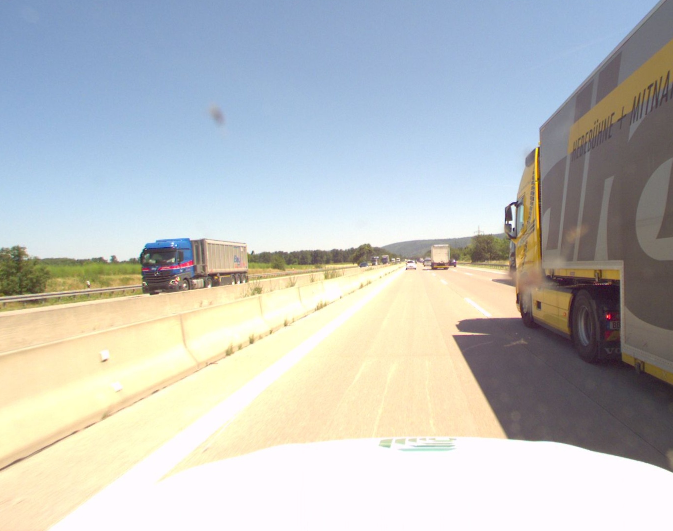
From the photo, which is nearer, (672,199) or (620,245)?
(672,199)

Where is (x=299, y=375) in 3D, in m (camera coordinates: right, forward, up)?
(-0.43, 6.63, -1.45)

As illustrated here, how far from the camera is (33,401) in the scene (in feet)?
15.4

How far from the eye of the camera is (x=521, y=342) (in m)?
8.19

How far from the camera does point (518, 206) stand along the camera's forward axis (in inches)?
394

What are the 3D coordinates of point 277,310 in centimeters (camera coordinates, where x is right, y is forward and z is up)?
(-131, 1199, -107)

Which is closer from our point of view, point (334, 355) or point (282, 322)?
point (334, 355)

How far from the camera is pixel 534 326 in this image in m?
9.49

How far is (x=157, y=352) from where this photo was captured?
669 cm

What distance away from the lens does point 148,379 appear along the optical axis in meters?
6.19

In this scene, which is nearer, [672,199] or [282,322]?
[672,199]

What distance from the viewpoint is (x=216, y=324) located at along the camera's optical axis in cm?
861

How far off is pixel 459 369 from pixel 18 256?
1579 inches

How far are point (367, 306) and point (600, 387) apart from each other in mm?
11055

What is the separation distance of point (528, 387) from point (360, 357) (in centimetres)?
293

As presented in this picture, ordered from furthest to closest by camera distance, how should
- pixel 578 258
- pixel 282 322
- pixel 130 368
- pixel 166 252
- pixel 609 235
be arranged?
1. pixel 166 252
2. pixel 282 322
3. pixel 578 258
4. pixel 130 368
5. pixel 609 235

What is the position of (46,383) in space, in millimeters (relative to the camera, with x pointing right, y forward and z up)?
(-2577, 4882, -1057)

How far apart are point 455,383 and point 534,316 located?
4.47m

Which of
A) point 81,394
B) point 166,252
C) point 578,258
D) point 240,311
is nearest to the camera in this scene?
point 81,394

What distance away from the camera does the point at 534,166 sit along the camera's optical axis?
9.42 metres

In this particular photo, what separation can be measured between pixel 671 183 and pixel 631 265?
1.20 meters

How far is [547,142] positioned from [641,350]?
4.76 metres

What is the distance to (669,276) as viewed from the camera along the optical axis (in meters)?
4.17
